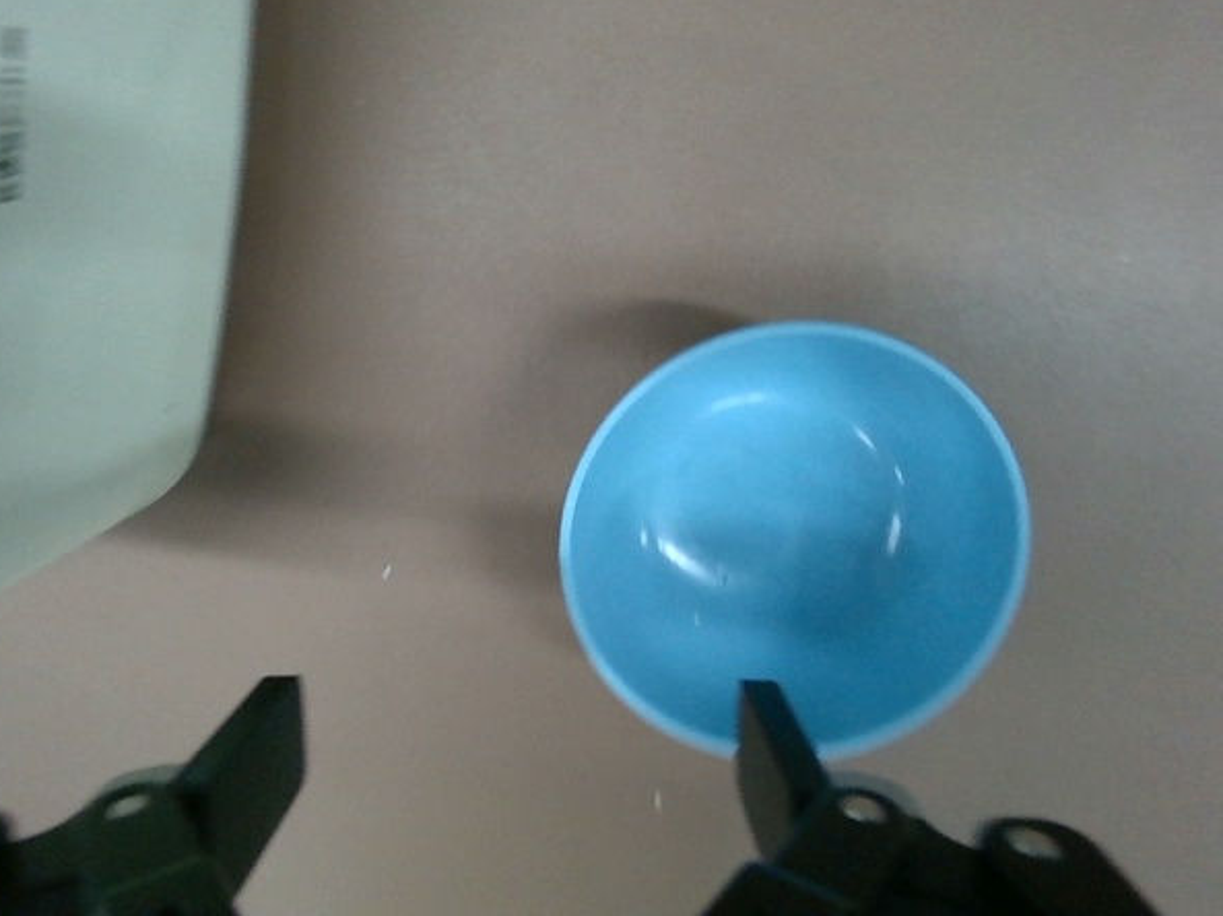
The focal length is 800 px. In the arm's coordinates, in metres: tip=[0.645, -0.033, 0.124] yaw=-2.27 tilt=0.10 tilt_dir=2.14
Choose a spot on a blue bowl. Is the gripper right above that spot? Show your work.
Blue bowl: at (799, 512)
Spot straight below the gripper: (551, 535)
Gap right in the image: about 0.086 m
Gap up in the image: about 0.011 m
Image right, in the arm's axes = (cos(yaw), sin(yaw)) = (cos(-2.27), sin(-2.27)) = (-0.644, -0.765)
Image up, in the arm's axes = (-sin(yaw), cos(yaw)) = (0.765, -0.644)
Move = gap right * image right + gap up * image up = 0.086 * (-0.644, -0.765) + 0.011 * (0.765, -0.644) = (-0.047, -0.073) m
Target = tip + move = (0.645, -0.033) + (-0.047, -0.073) = (0.598, -0.106) m
Length of the move = sqrt((-0.047)^2 + (-0.073)^2) = 0.087 m
Lined up (within 0.02 m)? 0.087 >= 0.02, so no
